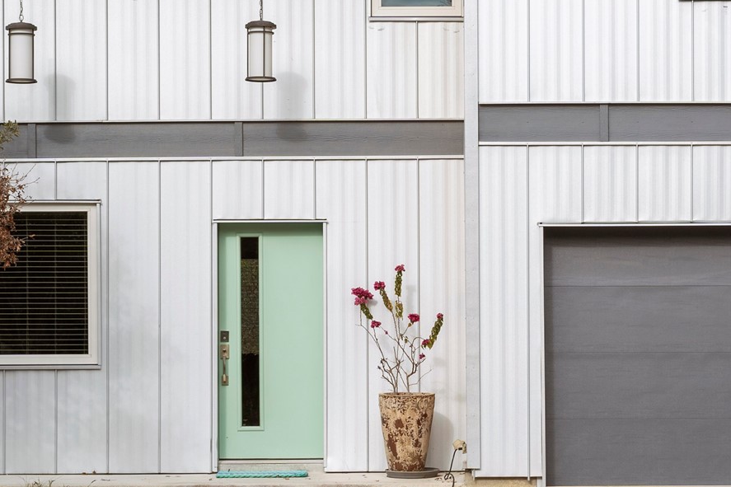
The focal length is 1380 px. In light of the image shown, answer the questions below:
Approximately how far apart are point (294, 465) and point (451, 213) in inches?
96.5

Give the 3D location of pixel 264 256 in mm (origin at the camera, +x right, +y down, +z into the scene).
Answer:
(-828, 102, 11638)

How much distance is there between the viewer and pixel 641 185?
34.8 feet

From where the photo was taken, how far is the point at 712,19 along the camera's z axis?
10.5 meters

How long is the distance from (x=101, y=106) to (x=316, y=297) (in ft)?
7.85

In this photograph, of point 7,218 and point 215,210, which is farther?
point 215,210

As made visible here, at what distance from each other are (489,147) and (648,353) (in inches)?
81.3

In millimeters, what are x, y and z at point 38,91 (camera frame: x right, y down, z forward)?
(-2708, -1276, 11671)

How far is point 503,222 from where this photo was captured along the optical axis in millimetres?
10680

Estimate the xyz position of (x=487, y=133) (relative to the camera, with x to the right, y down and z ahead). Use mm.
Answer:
(948, -851, 10652)

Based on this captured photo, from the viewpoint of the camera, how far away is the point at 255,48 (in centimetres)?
1132

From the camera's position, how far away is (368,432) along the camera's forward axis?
11.5 m

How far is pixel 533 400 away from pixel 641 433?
936 millimetres

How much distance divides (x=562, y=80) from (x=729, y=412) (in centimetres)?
293

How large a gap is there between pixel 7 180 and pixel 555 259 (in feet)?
13.6

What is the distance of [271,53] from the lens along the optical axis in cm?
1155

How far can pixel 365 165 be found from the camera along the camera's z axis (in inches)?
452

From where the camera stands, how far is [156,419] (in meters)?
11.6

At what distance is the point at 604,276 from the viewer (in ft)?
35.5
